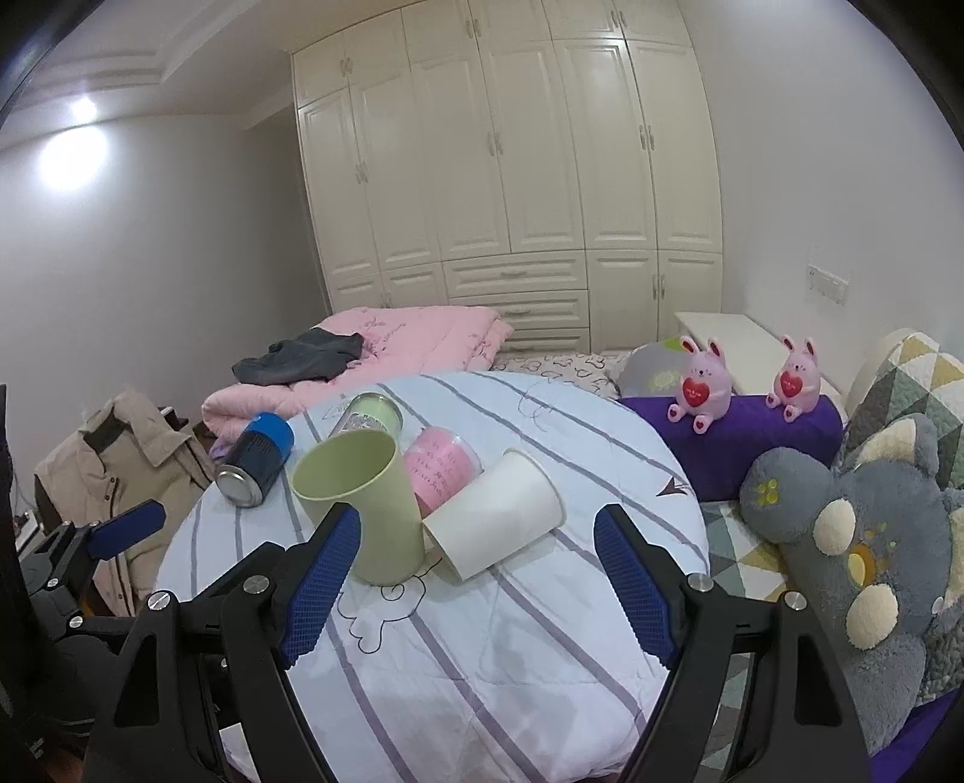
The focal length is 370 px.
Q: Is the white paper cup at pixel (x=513, y=504) too wide for the jaws at an opening of 0.03 m?
A: yes
Q: The beige jacket at pixel (x=162, y=463) stays where it is. Does the cream wardrobe at pixel (x=520, y=159) need to be moved left or right to reach it?
A: left
Q: The white paper cup at pixel (x=513, y=504) won't move. To reach it, does the cream wardrobe at pixel (x=520, y=159) go up or down in the image?
A: down
